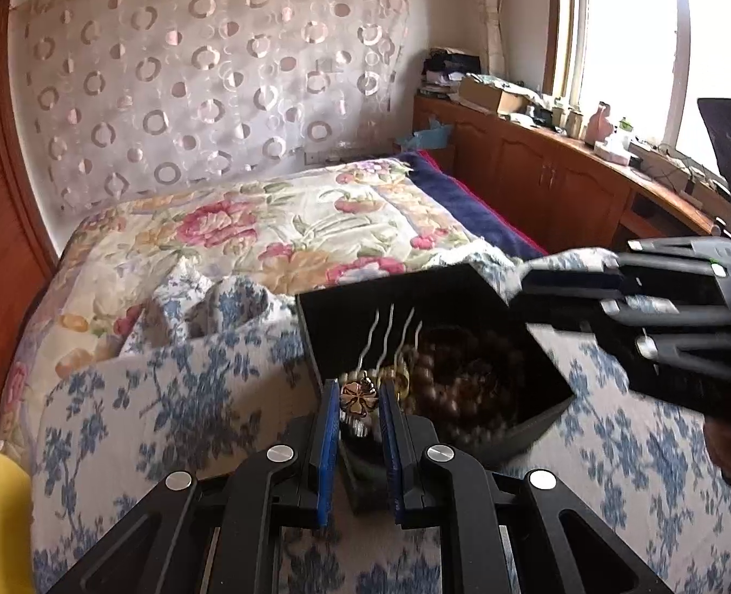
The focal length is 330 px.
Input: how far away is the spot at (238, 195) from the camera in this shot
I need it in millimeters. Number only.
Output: 1098
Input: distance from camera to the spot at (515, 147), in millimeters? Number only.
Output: 1369
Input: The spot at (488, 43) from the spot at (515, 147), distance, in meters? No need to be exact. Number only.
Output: 0.81
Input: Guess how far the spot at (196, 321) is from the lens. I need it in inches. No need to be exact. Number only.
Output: 23
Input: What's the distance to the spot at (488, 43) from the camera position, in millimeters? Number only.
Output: 1465
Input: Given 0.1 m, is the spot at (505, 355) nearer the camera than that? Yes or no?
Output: no
